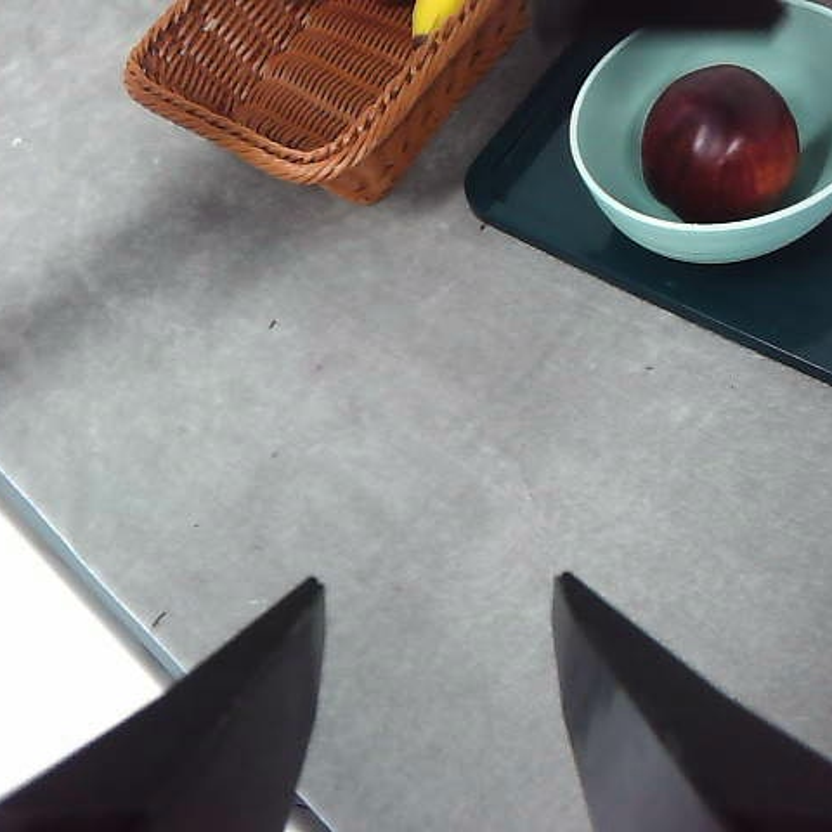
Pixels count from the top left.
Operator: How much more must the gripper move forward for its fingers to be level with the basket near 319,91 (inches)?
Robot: Something like 15.8in.
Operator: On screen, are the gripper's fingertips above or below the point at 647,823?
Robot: The gripper's fingertips appear above the point at 647,823 in the photo.
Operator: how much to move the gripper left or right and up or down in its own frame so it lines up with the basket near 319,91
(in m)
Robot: In the gripper's frame, pointing the fingers straight at the basket near 319,91 calls for a shift of 0.069m to the left and 0.082m up.
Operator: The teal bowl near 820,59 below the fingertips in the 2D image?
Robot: No.
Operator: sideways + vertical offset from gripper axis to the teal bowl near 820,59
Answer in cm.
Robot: It's 15.4cm to the right and 9.1cm up in the gripper's frame.
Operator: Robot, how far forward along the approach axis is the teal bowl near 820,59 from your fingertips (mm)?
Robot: Roughly 240mm ahead of the tips.
